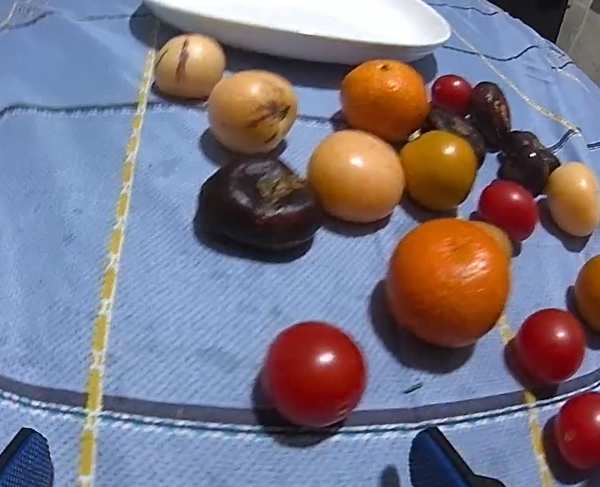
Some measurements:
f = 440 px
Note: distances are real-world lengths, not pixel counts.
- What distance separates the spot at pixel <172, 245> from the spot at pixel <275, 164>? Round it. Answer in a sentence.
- The estimated distance from the spot at pixel <275, 164> to the spot at pixel <172, 245> is 5 cm.
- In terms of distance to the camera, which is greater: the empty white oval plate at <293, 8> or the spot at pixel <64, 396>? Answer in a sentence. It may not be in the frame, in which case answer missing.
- Of the two, the empty white oval plate at <293, 8> and the spot at pixel <64, 396>, the farther is the empty white oval plate at <293, 8>.
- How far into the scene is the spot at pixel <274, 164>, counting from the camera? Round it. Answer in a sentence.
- From the lens, the spot at pixel <274, 164> is about 18 cm away.
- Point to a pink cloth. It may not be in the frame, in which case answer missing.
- missing
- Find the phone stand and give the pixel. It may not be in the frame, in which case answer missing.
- missing
